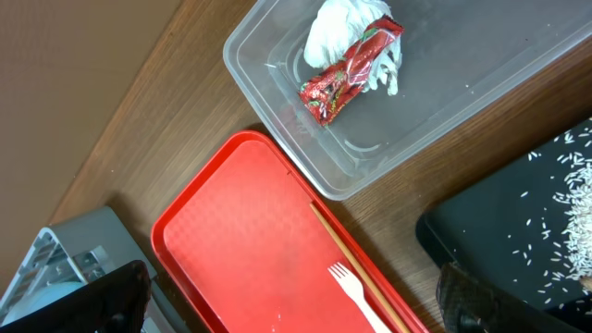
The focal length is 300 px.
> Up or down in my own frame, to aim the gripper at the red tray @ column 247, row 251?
down
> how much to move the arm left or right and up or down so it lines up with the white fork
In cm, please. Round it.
right 7; down 22
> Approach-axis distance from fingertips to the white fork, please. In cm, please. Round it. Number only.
21
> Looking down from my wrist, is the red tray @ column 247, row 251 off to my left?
Yes.
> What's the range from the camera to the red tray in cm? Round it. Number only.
44
